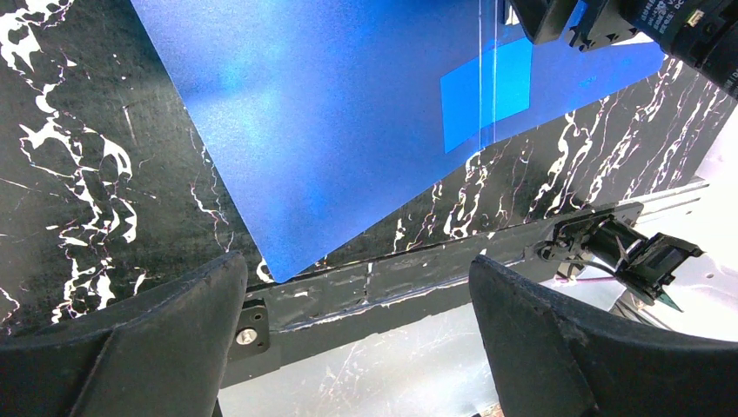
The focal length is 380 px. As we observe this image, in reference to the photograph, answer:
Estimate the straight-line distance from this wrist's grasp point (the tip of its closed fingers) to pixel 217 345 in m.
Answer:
0.059

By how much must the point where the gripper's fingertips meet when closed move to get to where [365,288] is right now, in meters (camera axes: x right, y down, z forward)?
(0.007, 0.068, 0.269)

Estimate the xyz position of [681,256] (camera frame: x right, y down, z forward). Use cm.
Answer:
(39.6, 5.5, 46.0)

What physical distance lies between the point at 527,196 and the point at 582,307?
0.403 metres

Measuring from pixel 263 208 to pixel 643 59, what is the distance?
0.449 metres

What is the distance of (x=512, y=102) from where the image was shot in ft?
1.199

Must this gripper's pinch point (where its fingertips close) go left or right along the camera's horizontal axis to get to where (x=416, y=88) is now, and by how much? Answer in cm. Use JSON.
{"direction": "right", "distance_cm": 4.7}

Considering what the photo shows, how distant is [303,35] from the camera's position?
0.251 m

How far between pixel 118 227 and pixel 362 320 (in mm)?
274

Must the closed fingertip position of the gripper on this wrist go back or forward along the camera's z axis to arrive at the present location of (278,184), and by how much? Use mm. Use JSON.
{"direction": "forward", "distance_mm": 150}

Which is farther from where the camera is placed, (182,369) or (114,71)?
(114,71)

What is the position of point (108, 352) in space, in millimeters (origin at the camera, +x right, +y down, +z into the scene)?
(-47, 26, 68)

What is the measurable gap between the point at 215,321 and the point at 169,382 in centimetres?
2.8

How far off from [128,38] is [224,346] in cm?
18.8

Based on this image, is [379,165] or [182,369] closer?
[182,369]

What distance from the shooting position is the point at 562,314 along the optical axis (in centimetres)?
8.4

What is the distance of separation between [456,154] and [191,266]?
26.0 cm

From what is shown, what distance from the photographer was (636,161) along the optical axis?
0.533 m

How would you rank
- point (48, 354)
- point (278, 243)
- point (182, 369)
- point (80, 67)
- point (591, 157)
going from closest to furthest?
point (48, 354) < point (182, 369) < point (80, 67) < point (278, 243) < point (591, 157)

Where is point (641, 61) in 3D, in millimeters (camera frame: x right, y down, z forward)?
(317, -172, 421)

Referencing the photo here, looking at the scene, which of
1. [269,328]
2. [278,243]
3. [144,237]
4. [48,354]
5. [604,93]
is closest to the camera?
[48,354]

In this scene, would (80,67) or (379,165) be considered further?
(379,165)

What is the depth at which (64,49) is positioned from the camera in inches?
7.93

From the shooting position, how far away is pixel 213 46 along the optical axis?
0.759 ft

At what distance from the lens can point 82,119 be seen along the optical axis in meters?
0.221

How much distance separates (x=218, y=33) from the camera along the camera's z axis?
9.01 inches

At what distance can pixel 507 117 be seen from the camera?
37.3cm
